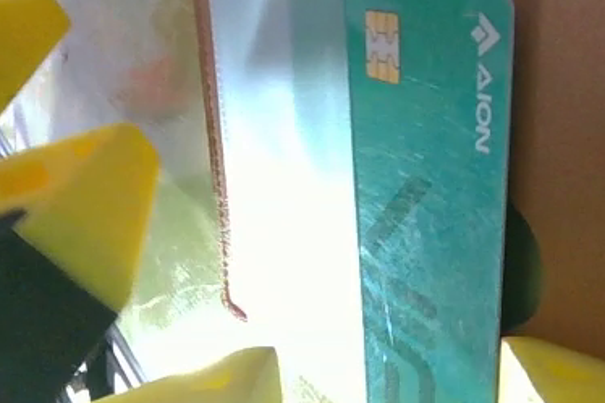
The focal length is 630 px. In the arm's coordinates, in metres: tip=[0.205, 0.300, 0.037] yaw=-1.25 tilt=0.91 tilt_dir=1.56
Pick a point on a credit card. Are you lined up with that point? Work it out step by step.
Credit card: at (429, 220)
Going straight down, the gripper lands at: (459, 337)
Gap right in the picture ≈ -0.006 m
Gap up in the picture ≈ 0.019 m
Picture right, in the arm's axes = (cos(yaw), sin(yaw)) = (cos(-1.25), sin(-1.25)) = (0.315, -0.949)
Picture up, in the arm's axes = (-sin(yaw), cos(yaw)) = (0.949, 0.315)
Move = gap right × picture right + gap up × picture up = -0.006 × (0.315, -0.949) + 0.019 × (0.949, 0.315) = (0.016, 0.012) m
Goal = tip + move = (0.205, 0.300) + (0.016, 0.012) = (0.221, 0.312) m
Length of the move = √(0.016² + 0.012²) = 0.02000 m
Lined up (within 0.02 m)? 0.02000 ≥ 0.02, so no
